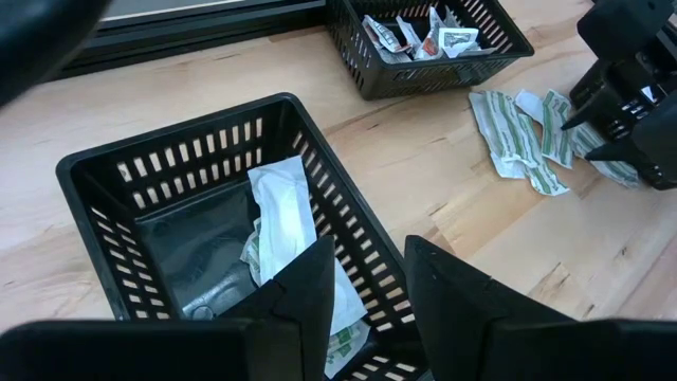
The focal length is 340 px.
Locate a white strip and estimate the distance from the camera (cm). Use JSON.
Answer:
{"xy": [284, 206], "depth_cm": 19.0}

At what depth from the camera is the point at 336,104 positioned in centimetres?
26.6

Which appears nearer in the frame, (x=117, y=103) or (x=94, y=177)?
(x=94, y=177)

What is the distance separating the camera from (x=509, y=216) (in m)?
0.268

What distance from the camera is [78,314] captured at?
0.163 m

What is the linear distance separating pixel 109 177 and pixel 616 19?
0.987ft

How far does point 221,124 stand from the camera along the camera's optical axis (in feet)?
0.564

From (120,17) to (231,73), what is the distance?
0.245ft

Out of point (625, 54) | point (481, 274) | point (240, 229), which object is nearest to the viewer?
point (481, 274)

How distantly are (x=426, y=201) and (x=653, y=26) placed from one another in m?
0.174

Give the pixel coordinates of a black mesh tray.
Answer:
[349,202]

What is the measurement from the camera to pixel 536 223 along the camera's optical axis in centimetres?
27.3

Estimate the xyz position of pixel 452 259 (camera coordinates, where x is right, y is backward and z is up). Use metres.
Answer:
(0.028, -0.086, -0.017)

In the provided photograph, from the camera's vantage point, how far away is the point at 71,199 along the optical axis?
5.28 inches

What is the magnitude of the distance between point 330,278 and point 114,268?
97 mm

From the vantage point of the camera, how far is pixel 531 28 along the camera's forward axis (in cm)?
40.5

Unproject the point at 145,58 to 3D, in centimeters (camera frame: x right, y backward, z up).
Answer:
(-13.3, -23.1, 9.2)

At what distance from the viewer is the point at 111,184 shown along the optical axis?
159mm

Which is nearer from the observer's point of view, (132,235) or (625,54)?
(132,235)
